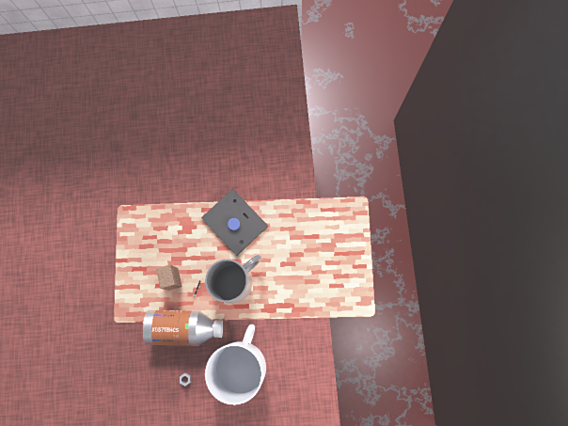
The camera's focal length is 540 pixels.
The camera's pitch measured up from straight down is 11 degrees.
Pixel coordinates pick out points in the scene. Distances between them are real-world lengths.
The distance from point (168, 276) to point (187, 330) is 10 cm.
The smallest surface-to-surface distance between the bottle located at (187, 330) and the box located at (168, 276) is 4 cm.
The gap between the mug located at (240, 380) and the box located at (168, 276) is 14 cm.
